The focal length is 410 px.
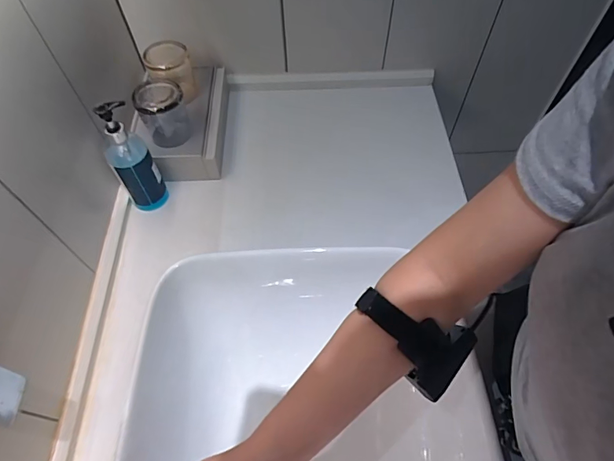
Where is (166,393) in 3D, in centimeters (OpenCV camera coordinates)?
(-16.2, 18.8, 47.2)

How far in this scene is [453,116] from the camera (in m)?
1.008

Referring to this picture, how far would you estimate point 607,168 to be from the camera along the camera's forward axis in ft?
0.675

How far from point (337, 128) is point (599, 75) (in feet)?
2.491

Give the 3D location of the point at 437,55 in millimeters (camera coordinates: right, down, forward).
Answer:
(276, -371, 869)

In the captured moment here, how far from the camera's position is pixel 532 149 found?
0.248 metres

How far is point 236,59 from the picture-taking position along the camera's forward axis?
2.957ft

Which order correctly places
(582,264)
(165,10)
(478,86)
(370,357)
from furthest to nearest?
(478,86) → (165,10) → (370,357) → (582,264)

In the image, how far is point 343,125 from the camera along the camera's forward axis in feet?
3.095

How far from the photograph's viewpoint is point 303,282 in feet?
1.824

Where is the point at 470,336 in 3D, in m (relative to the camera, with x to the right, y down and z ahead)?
(0.148, 0.096, 0.369)

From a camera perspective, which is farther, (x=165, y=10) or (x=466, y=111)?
(x=466, y=111)

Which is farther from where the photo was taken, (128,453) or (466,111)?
(466,111)

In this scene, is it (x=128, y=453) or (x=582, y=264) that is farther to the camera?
(x=128, y=453)

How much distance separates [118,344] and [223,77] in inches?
21.99

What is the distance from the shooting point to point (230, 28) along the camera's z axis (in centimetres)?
84.3

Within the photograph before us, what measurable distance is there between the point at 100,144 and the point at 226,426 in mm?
458

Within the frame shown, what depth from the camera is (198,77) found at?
0.815m

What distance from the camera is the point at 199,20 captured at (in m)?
0.826

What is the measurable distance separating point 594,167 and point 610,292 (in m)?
0.065

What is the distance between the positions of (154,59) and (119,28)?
10.6cm

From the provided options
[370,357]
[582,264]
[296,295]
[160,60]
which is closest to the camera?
[582,264]
